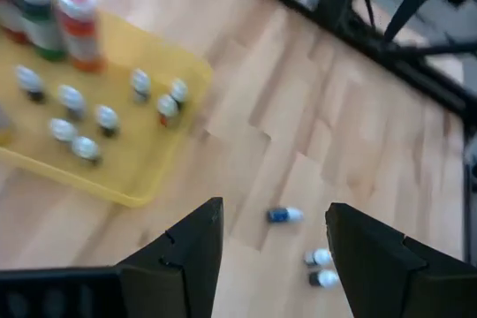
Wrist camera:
Query: To slide the yellow tray @ [124, 177] to the nearest side edge of the photo, which way should it move, left or right?
Result: Left
Query: Suppose the yellow tray @ [124, 177] gets nudged to the left in the picture; would it end up more centred?
Result: No
